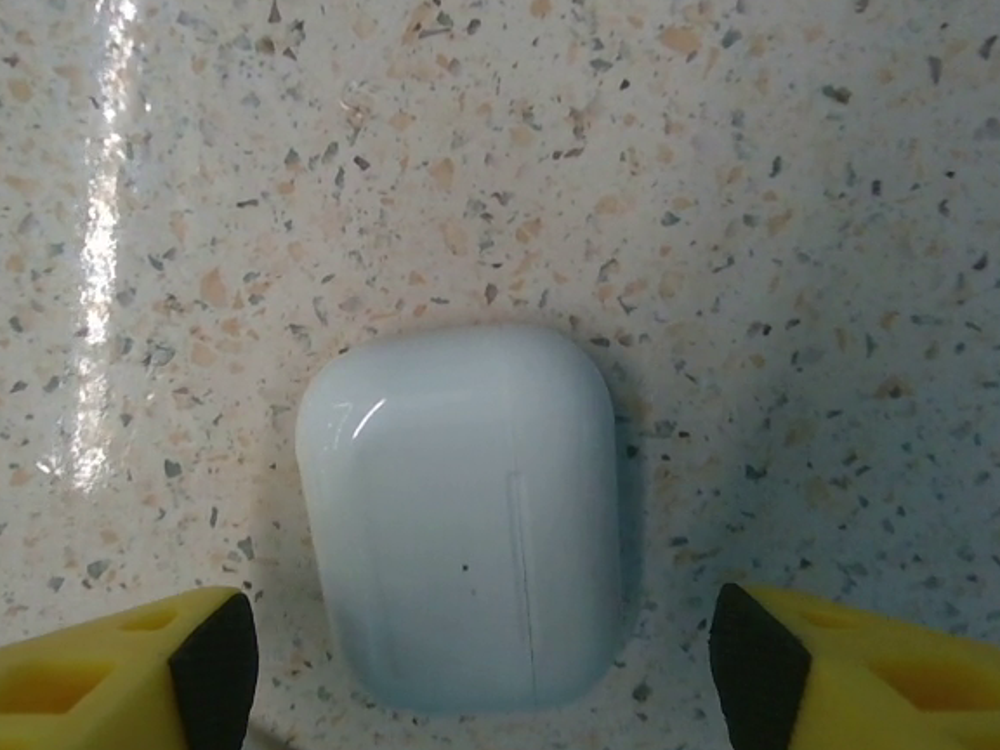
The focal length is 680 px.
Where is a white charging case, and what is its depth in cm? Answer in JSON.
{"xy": [457, 455], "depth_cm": 9.0}
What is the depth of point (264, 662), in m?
0.119
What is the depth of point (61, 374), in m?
0.104
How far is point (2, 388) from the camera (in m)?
0.104
